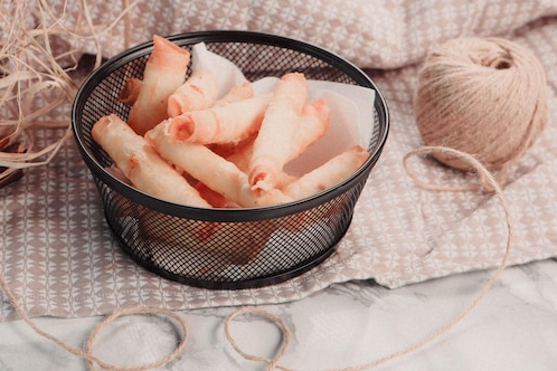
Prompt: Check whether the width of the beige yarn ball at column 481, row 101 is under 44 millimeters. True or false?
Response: false

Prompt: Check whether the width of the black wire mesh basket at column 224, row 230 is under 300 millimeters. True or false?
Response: true

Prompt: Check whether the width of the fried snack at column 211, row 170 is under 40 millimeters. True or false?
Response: true

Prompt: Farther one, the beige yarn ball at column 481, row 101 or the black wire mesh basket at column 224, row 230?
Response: the beige yarn ball

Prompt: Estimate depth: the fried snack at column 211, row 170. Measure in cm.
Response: about 73.0 centimeters

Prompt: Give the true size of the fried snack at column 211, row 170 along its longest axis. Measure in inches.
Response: about 3.5 inches

